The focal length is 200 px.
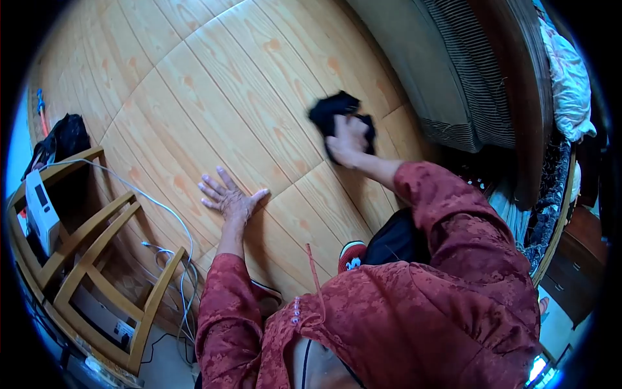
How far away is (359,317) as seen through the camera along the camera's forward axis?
20.1 cm

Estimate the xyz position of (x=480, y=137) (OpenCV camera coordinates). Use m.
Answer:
(0.390, -0.130, 0.322)

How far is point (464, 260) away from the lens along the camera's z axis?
0.161m

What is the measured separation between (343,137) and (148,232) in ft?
2.037

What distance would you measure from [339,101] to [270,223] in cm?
37.2

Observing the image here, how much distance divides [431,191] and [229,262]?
0.365 m

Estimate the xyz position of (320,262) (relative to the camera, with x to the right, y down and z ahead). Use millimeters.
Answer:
(27, 224, 626)

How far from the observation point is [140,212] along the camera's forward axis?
0.426 metres

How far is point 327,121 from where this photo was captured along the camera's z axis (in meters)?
0.458

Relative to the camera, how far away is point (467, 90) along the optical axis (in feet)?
0.883

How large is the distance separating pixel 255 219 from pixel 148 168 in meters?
0.341

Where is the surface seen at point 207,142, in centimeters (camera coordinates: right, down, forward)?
(-25.3, -12.7, 42.7)

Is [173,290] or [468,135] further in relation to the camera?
[173,290]

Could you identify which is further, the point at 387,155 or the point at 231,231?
the point at 387,155

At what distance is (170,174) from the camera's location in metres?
0.423

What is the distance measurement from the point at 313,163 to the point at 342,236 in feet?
0.836

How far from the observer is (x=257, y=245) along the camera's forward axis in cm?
55.3

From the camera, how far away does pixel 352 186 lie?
0.561 metres

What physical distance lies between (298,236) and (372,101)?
0.437 meters

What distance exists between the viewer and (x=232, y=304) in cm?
26.5

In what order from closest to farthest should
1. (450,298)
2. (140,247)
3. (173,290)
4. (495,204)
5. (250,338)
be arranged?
1. (450,298)
2. (250,338)
3. (495,204)
4. (140,247)
5. (173,290)

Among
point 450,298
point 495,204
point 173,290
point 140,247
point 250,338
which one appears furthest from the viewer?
point 173,290

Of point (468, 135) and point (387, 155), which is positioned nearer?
point (468, 135)
